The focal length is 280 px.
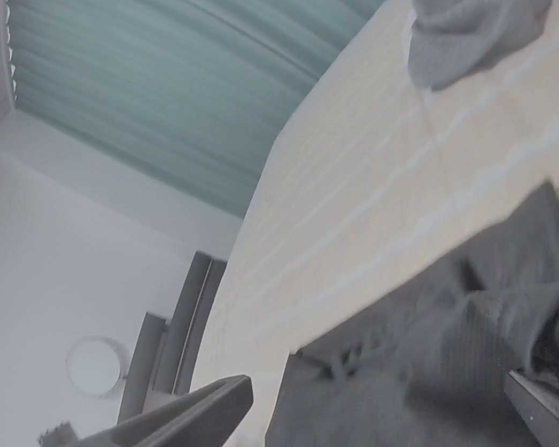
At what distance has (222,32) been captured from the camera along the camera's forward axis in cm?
142.4

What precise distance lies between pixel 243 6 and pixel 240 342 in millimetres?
1547

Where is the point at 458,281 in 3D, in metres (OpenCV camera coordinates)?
(0.088, 0.029, 0.116)

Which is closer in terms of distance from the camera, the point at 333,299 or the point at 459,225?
the point at 459,225

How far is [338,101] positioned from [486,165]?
538 mm

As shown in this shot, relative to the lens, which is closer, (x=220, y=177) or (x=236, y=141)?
(x=236, y=141)

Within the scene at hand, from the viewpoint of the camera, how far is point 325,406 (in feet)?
0.555

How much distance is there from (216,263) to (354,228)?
2398 millimetres

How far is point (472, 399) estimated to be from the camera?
0.268 ft

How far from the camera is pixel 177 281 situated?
249.3cm

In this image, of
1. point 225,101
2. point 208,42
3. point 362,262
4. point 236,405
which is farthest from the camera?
point 225,101

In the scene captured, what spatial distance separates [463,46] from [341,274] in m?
0.246

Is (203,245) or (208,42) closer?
(208,42)

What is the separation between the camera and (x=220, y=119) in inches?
75.49

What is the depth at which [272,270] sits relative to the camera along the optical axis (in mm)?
495

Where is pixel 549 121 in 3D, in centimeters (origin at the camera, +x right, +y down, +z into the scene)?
(15.3, -6.7, 10.8)

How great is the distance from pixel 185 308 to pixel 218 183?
106.8cm

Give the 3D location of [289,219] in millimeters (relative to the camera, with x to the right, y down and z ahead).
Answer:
(18, -7, 530)

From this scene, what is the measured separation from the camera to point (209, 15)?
1.360 metres

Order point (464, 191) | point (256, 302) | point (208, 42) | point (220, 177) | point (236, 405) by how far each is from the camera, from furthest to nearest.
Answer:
point (220, 177), point (208, 42), point (256, 302), point (464, 191), point (236, 405)

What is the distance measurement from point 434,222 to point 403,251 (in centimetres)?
3.4

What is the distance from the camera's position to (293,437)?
7.39 inches

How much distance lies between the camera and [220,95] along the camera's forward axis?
5.784ft
